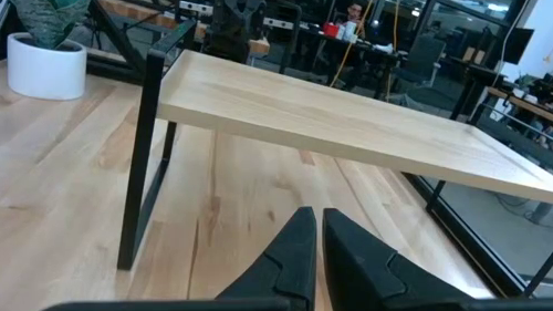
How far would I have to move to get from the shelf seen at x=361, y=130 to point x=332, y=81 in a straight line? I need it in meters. ~4.529 meters
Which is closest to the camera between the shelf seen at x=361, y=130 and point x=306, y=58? The shelf seen at x=361, y=130
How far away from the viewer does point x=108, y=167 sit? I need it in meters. ~0.428 meters
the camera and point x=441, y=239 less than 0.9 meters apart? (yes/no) Yes
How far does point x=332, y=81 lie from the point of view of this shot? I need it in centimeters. ~470.2 centimeters
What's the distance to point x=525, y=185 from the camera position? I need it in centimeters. ~30.2 centimeters
